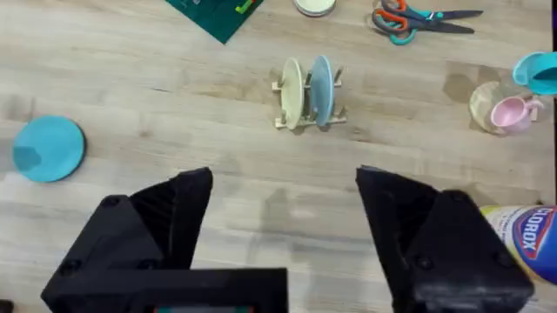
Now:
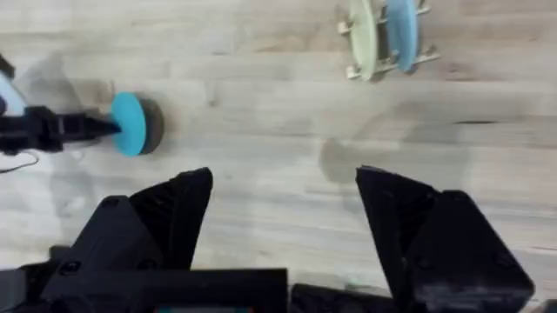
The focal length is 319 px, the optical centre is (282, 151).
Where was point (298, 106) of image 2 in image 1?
[229, 146]
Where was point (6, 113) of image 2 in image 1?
out of view
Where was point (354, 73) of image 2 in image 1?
[281, 124]
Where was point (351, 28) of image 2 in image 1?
[281, 88]
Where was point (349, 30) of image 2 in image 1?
[280, 89]
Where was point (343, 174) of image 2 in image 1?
[266, 212]
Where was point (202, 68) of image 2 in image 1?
[140, 100]
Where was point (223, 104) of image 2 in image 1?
[154, 136]
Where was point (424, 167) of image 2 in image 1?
[332, 209]
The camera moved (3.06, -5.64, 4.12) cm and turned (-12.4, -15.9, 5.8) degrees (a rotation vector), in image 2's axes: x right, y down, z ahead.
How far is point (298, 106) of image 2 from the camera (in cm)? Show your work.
Same point in image 1: (229, 146)
Lens distortion: small
Without the rotation = (229, 146) rotated by (12.4, 15.9, -5.8) degrees = (314, 77)
Disparity in y = 77 - 106 = -29 px
Pixels from centre = 77 - 151 = -74 px
Depth = (focal length * move down - pixels from centre * move ahead) / disparity = (319 * (-5.64) - (-74) * 4.12) / (-29) = (-1799.16 - (-304.88)) / (-29) = -1494.28 / (-29) = 51.5 cm
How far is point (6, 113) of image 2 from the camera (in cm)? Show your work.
Same point in image 1: out of view, so can't triangulate
Estimated depth ~ 50.1 cm
